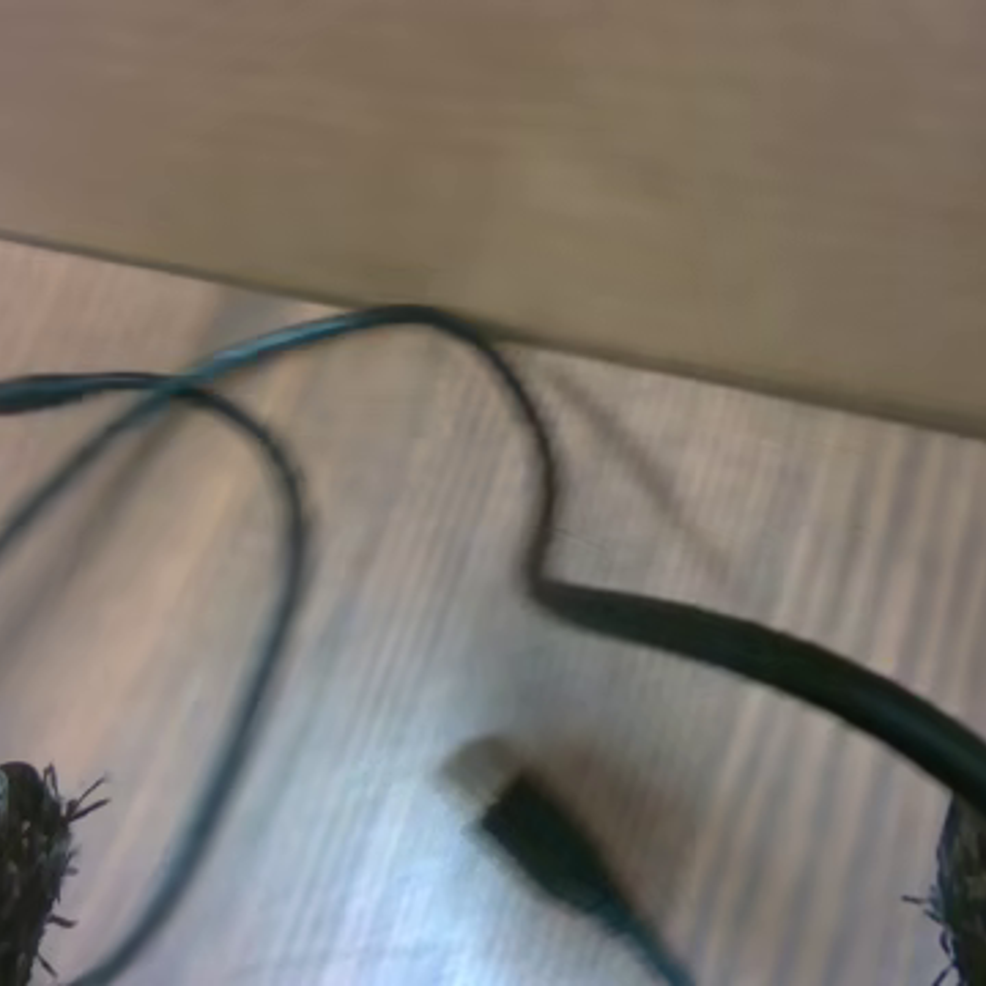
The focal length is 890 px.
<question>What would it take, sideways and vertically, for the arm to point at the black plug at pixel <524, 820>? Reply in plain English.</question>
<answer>Needs 0.002 m to the right and 0.072 m down to point at the black plug at pixel <524, 820>.</answer>
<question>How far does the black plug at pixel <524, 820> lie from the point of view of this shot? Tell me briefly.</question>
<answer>I'd estimate 0.190 m.</answer>
